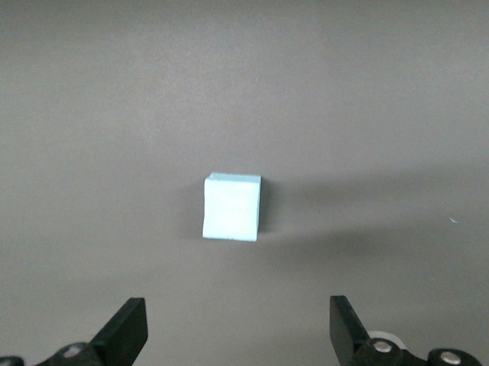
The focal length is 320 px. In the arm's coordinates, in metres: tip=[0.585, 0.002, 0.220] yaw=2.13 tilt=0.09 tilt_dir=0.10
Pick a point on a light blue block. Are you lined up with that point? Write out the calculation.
Light blue block: at (232, 195)
Spot straight below the gripper: (255, 230)
Error right in the image ≈ -0.023 m
Error up in the image ≈ 0.038 m
Image right, in the arm's axes = (cos(yaw), sin(yaw)) = (cos(2.13), sin(2.13)) = (-0.531, 0.848)
Image up, in the arm's axes = (-sin(yaw), cos(yaw)) = (-0.848, -0.531)
Move = error right × image right + error up × image up = -0.023 × (-0.531, 0.848) + 0.038 × (-0.848, -0.531) = (-0.020, -0.040) m
New position = tip + move = (0.585, 0.002) + (-0.020, -0.040) = (0.565, -0.038) m
Distance to move = √((-0.020)² + (-0.040)²) = 0.045 m
Lined up (within 0.02 m)? 0.045 ≥ 0.02, so no
